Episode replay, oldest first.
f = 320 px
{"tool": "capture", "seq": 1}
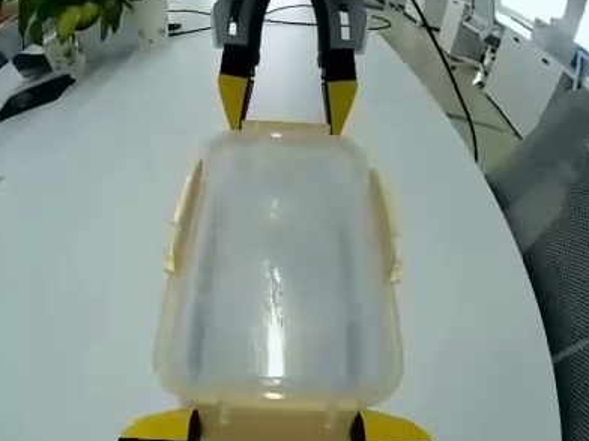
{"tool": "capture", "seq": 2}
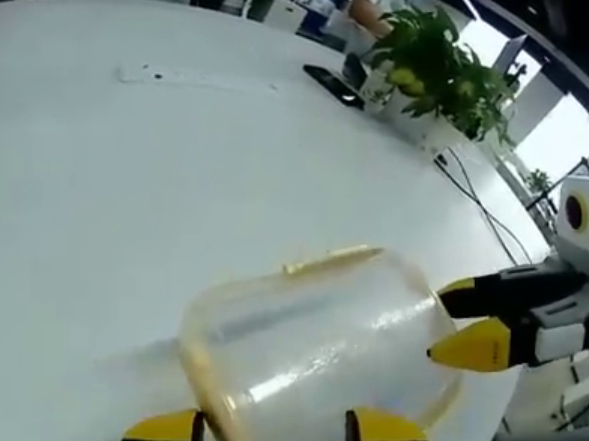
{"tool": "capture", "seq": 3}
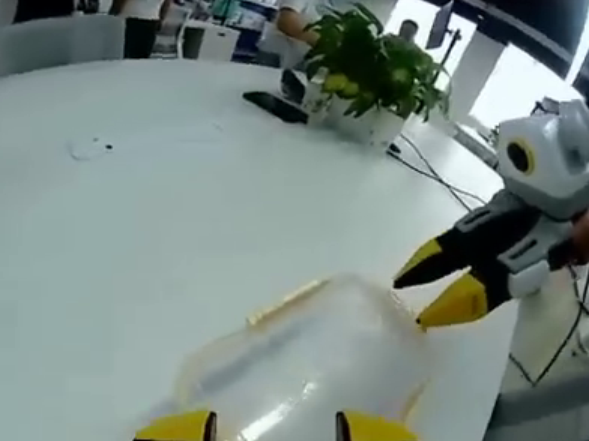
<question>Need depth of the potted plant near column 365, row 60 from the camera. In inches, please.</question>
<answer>25</answer>
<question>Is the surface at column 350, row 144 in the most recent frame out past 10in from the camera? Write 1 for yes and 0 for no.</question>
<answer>1</answer>
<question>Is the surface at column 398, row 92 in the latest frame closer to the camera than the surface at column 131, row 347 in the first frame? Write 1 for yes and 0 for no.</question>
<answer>0</answer>
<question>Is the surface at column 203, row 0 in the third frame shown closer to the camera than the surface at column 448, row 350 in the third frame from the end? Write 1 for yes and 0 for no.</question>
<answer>0</answer>
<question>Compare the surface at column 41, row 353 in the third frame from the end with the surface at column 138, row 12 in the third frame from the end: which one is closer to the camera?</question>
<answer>surface at column 41, row 353 in the third frame from the end</answer>
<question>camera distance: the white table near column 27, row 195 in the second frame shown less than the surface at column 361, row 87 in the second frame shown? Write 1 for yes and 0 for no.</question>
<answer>1</answer>
